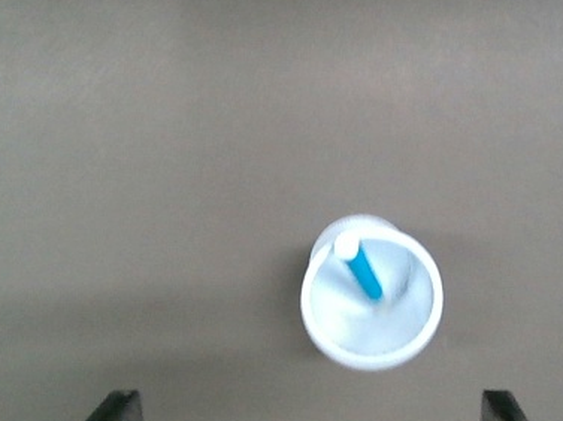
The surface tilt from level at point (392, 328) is 87 deg.
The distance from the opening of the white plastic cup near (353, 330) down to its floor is 9 cm.
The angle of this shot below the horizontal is 83 deg.
